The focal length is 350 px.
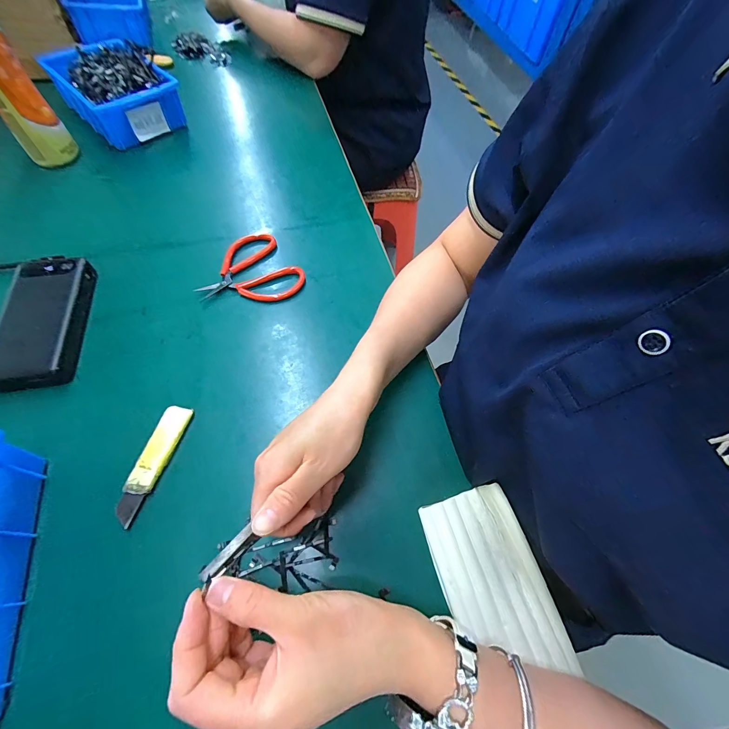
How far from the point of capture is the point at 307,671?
0.18 m

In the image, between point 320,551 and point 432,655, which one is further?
point 320,551

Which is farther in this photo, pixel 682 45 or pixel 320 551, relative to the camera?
pixel 320 551

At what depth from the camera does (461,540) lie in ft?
0.95

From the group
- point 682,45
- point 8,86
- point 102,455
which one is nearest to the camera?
point 682,45

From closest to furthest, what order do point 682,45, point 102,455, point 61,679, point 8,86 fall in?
point 682,45, point 61,679, point 102,455, point 8,86

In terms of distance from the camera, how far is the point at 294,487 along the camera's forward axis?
0.23 meters

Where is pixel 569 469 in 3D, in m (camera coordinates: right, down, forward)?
(0.113, 0.058, 0.194)

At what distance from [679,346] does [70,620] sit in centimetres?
42.3

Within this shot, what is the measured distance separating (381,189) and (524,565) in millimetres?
974

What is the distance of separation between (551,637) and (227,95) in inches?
36.93

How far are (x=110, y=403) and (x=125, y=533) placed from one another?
0.13m

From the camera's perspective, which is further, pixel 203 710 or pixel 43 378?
pixel 43 378

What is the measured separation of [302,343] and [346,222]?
210 mm

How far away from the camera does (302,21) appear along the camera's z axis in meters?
0.64

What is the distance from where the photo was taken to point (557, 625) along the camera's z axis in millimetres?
270

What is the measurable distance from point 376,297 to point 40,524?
38.6 centimetres

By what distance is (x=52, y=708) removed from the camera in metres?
0.24

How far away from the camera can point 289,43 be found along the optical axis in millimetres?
646

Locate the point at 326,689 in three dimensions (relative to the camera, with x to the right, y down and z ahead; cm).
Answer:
(-1.9, 16.2, 17.5)

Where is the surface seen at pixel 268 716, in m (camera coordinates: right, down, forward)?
(-0.045, 0.165, 0.165)

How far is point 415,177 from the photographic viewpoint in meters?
1.02

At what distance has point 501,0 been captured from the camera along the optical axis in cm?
176.9
